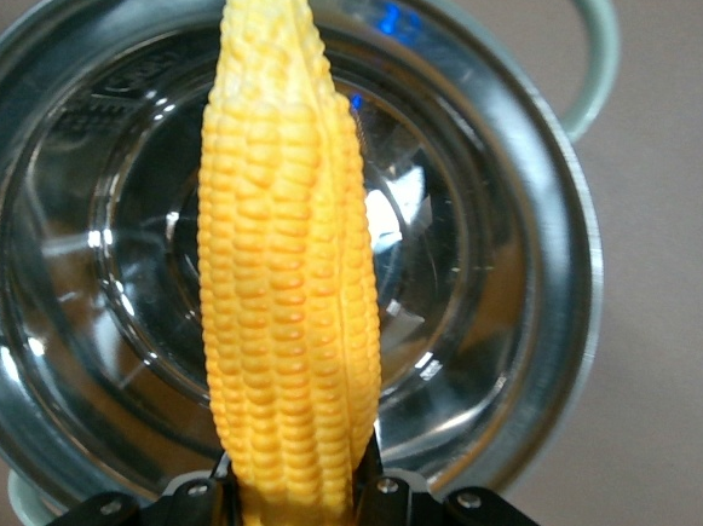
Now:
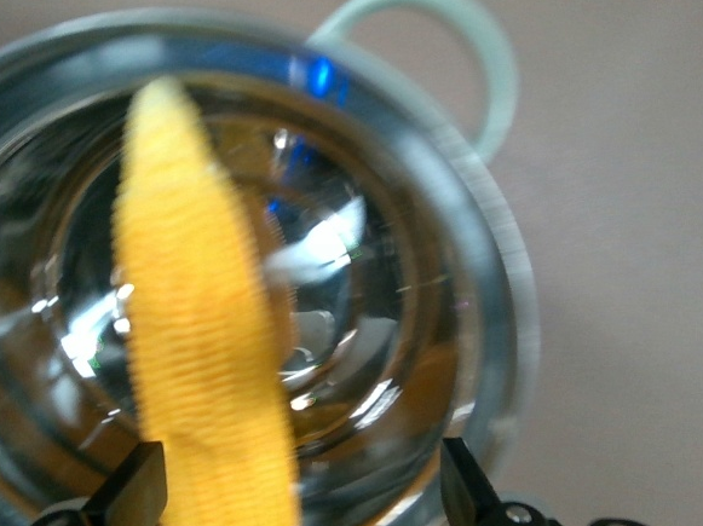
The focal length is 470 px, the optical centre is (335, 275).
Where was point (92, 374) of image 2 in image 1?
[135, 314]
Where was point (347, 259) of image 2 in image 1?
[400, 233]
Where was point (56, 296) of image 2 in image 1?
[107, 234]
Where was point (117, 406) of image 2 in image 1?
[155, 350]
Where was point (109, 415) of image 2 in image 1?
[147, 357]
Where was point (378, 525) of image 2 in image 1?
hidden
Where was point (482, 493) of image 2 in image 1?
on the gripper
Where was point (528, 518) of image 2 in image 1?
on the gripper
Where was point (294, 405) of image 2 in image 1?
hidden
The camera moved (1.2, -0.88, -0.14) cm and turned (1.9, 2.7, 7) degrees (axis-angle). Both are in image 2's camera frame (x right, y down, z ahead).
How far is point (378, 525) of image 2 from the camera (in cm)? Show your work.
In image 1: hidden, so can't triangulate
Estimated depth ≈ 20.7 cm
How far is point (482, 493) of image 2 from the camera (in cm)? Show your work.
In image 1: it moves with the camera, so can't triangulate
Estimated depth ≈ 11.5 cm
